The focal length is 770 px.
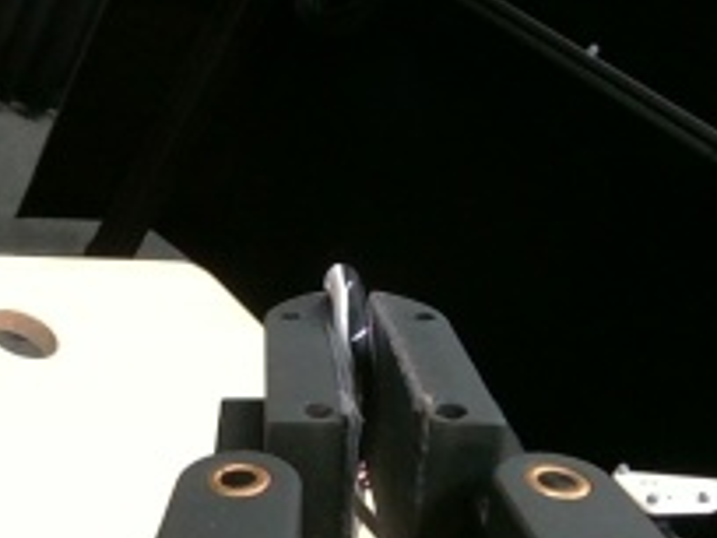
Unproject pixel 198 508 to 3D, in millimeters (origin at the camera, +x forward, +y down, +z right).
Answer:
(63, 20, -14)

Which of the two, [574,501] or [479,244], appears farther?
[479,244]

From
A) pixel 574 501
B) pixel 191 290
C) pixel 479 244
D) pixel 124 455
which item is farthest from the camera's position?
pixel 479 244

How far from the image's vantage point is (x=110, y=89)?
1571 mm

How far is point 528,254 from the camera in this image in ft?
4.60

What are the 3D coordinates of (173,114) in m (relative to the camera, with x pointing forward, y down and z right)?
(1.669, -0.340, -0.410)

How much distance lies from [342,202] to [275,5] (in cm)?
45.6

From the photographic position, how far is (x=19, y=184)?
83.84 inches

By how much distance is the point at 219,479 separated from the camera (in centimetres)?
6.8

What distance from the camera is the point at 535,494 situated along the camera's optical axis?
0.07 m

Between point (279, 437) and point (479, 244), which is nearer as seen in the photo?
point (279, 437)

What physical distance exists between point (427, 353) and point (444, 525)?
2.2 centimetres

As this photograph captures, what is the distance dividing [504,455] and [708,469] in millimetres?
1311

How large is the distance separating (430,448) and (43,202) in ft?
5.65

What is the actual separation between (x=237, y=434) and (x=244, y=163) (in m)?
1.69

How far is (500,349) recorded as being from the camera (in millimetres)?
1423

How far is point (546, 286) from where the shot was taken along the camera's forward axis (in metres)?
1.38

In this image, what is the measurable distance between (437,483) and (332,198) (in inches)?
61.31

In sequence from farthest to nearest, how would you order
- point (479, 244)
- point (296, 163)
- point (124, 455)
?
point (296, 163)
point (479, 244)
point (124, 455)

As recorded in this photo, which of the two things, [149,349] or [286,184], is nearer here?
[149,349]

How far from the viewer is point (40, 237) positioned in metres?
1.95

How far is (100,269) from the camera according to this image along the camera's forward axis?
606 mm

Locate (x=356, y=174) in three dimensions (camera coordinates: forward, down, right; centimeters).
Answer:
(159.0, -19.3, -0.9)
